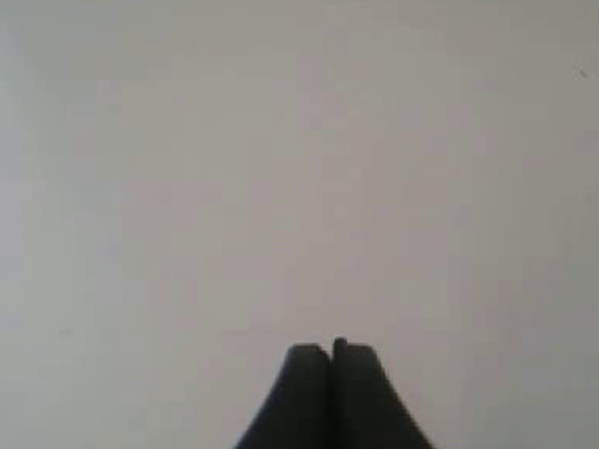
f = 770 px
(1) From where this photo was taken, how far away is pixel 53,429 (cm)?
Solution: It's roughly 25.6 centimeters from the lens.
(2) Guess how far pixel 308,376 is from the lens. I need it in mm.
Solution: Somewhere near 104 millimeters.
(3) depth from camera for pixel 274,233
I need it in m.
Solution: Its depth is about 0.319 meters.
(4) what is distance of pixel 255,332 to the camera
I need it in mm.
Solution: About 282 millimeters from the camera.
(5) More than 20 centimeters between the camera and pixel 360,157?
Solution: Yep
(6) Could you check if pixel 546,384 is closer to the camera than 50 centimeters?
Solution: Yep
